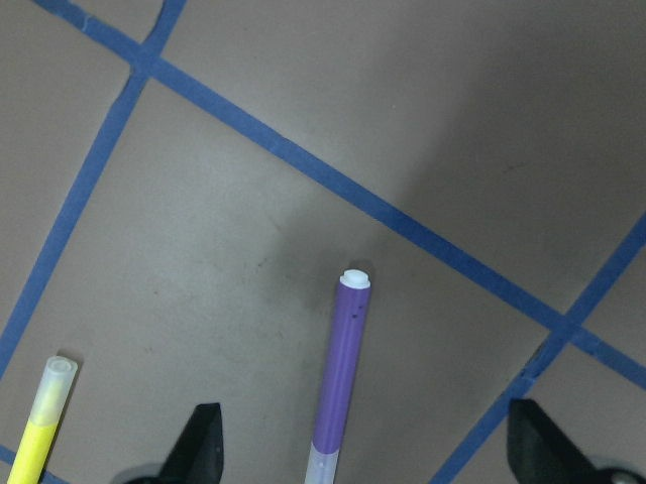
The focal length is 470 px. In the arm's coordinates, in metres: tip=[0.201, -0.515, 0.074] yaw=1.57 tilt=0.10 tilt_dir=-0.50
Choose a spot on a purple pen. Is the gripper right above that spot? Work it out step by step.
Purple pen: pixel (353, 291)
Going straight down, the gripper lands at: (358, 333)
Gap right in the image ≈ -0.002 m
Gap up in the image ≈ 0.021 m
Image right, in the arm's axes = (cos(yaw), sin(yaw)) = (cos(1.57), sin(1.57)) = (0.001, 1.000)
Image up, in the arm's axes = (-sin(yaw), cos(yaw)) = (-1.000, 0.001)
Move = gap right × image right + gap up × image up = -0.002 × (0.001, 1.000) + 0.021 × (-1.000, 0.001) = (-0.021, -0.002) m
Target = tip + move = (0.201, -0.515) + (-0.021, -0.002) = (0.180, -0.517) m
Distance to move = √((-0.021)² + (-0.002)²) = 0.021 m
Lined up (within 0.02 m)? 0.021 ≥ 0.02, so no
